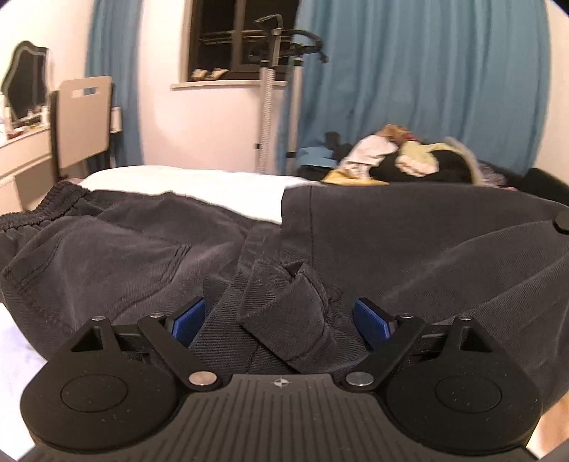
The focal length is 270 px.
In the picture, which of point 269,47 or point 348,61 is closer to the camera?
point 269,47

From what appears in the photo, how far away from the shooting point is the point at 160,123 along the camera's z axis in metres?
1.45

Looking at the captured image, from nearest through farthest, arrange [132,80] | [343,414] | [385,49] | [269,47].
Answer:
[343,414], [269,47], [385,49], [132,80]

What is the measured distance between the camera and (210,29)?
1238mm

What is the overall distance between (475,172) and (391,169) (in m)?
0.44

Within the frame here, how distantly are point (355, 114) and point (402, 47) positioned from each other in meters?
0.49

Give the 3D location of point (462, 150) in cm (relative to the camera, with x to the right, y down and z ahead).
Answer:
(84.3, -39.9, 96.9)

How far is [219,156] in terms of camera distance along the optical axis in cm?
151.8

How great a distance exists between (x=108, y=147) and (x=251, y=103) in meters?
0.80

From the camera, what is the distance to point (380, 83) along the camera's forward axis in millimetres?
1149

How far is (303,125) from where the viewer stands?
130.6 cm

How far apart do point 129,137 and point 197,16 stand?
89.3 cm

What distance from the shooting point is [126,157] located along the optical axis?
1473mm

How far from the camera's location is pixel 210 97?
1.36m

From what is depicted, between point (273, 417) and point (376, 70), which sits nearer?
point (273, 417)

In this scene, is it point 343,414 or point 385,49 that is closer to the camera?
point 343,414

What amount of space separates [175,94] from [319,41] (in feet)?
3.18

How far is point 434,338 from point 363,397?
0.04m

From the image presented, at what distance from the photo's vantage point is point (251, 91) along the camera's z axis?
131.5 centimetres

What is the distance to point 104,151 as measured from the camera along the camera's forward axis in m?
0.95

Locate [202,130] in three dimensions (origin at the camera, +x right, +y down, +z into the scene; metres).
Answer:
(-0.460, -0.638, 1.452)

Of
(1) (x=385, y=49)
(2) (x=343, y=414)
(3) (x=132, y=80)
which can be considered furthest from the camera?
(3) (x=132, y=80)

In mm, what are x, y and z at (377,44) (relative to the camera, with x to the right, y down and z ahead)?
(503, -996, 1038)
